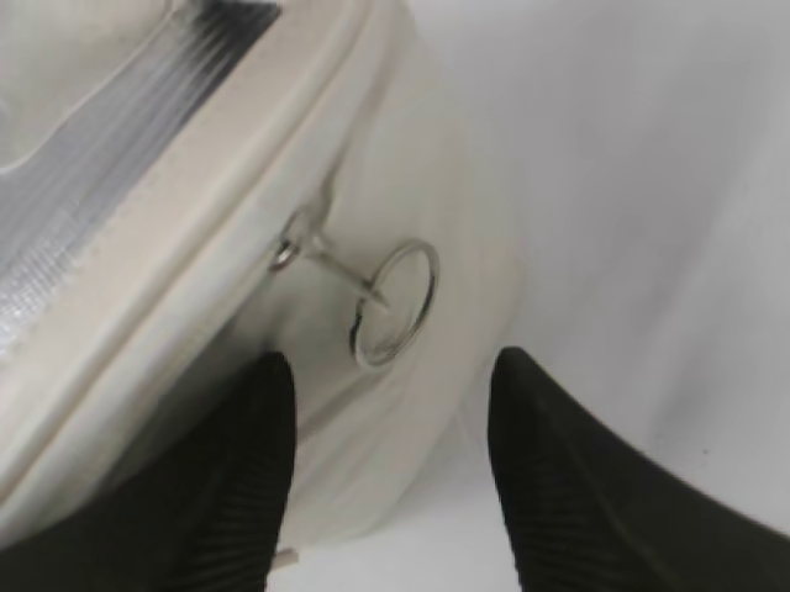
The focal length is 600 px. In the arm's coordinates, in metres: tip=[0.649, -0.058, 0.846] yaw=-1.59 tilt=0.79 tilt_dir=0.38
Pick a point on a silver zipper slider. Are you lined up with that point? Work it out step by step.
Silver zipper slider: pixel (286, 255)
Going straight down, the gripper lands at: (486, 421)
Error right in the picture ~ -0.008 m
Error up in the picture ~ 0.023 m
Picture right, in the arm's axes = (cos(yaw), sin(yaw)) = (cos(-1.59), sin(-1.59)) = (-0.019, -1.000)
Picture up, in the arm's axes = (-sin(yaw), cos(yaw)) = (1.000, -0.019)
Move = error right * picture right + error up * picture up = -0.008 * (-0.019, -1.000) + 0.023 * (1.000, -0.019) = (0.023, 0.008) m
Target = tip + move = (0.649, -0.058) + (0.023, 0.008) = (0.672, -0.050) m
Distance to move = sqrt(0.023**2 + 0.008**2) = 0.024 m
Lined up (within 0.02 m)? 0.024 >= 0.02, so no
